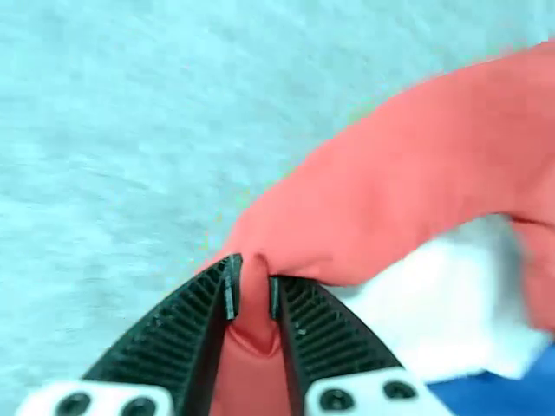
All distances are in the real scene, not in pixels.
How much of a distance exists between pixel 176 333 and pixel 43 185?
0.596 feet

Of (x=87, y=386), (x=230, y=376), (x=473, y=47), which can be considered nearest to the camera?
(x=87, y=386)

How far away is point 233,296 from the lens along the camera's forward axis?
0.121m

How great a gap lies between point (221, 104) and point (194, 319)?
15.7 centimetres

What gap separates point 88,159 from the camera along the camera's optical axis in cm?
23.2

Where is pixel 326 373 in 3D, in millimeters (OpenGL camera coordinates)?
(12, -35, -82)

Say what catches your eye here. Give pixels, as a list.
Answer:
- red shirt (408, 173)

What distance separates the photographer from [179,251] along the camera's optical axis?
22.9 centimetres

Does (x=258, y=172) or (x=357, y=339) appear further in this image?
(x=258, y=172)

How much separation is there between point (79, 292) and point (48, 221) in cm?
4.6

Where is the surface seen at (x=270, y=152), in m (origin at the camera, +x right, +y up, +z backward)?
(0.002, 0.029, -0.230)

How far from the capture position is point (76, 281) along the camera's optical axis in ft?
0.768

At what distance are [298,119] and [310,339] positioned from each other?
0.522 ft

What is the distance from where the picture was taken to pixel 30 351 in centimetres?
22.7

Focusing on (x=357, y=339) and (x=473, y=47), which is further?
(x=473, y=47)

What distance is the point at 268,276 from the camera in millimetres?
124

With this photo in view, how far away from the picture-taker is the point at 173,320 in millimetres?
98

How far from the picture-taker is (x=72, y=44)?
229mm
